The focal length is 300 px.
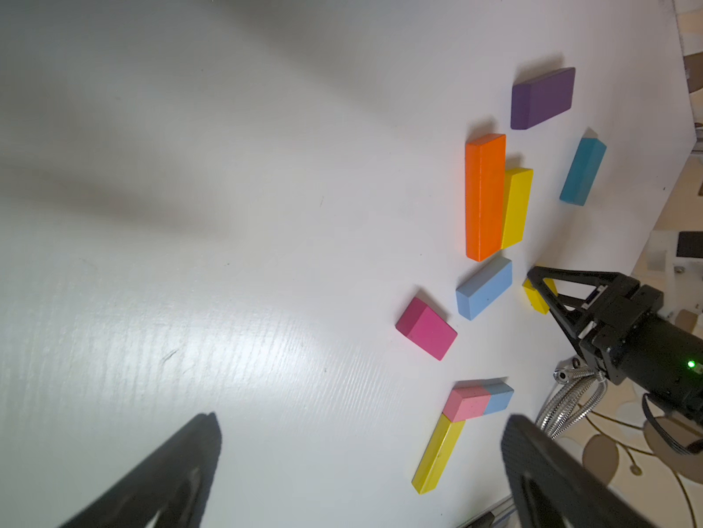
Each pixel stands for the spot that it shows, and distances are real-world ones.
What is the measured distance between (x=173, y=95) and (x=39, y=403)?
0.134 m

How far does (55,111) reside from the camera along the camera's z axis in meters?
0.105

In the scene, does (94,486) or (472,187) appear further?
(472,187)

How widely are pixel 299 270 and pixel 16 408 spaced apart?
0.129 meters

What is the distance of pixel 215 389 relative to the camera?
17.0 cm

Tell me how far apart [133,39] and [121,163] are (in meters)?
0.042

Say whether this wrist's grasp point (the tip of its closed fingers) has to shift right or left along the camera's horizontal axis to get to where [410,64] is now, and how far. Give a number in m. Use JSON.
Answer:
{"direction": "right", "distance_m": 0.031}

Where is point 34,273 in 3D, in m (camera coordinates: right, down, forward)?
(-0.120, 0.003, 0.116)

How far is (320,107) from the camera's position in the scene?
14.9cm

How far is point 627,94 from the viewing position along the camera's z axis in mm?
311

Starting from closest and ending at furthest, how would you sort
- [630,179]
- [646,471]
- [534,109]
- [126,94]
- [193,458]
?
[193,458]
[126,94]
[534,109]
[630,179]
[646,471]

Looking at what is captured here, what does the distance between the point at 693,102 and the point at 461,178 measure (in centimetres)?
56.8

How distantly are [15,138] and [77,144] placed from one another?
0.015 metres

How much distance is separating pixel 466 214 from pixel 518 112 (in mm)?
81

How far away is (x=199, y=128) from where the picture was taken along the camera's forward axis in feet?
0.417

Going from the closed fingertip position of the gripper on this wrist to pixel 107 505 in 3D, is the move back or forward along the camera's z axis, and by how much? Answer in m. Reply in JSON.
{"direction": "back", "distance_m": 0.033}

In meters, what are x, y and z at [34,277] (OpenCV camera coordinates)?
(-0.120, 0.005, 0.116)

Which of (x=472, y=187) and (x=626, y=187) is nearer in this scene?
(x=472, y=187)

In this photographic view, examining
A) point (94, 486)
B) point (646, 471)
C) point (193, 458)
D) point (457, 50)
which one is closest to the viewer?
point (193, 458)

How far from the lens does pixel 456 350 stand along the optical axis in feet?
0.963

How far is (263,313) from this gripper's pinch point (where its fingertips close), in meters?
0.095

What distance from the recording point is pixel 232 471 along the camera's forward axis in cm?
19.4

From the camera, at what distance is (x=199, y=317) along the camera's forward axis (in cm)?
15.2

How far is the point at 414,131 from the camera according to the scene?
0.183m

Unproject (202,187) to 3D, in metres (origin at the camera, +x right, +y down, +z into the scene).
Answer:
(-0.067, -0.032, 0.135)

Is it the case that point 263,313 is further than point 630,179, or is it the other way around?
point 630,179

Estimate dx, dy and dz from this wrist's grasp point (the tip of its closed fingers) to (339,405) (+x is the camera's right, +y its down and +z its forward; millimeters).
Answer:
(-12, 52, 133)
